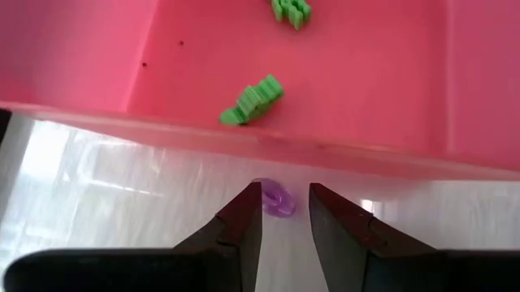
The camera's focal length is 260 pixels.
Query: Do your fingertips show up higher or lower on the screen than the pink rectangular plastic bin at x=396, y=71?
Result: In the photo, the fingertips appear lower than the pink rectangular plastic bin at x=396, y=71.
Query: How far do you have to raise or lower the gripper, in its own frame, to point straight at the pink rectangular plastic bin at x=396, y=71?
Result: You'd move 4.7 cm up.
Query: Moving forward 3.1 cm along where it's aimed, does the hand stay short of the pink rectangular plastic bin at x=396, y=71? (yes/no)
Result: Yes.
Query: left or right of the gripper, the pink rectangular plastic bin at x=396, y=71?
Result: Right, as far as I can tell.
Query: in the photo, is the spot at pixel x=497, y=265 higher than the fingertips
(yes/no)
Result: No.
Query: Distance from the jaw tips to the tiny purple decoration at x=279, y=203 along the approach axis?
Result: 1.1 cm from the fingertips.
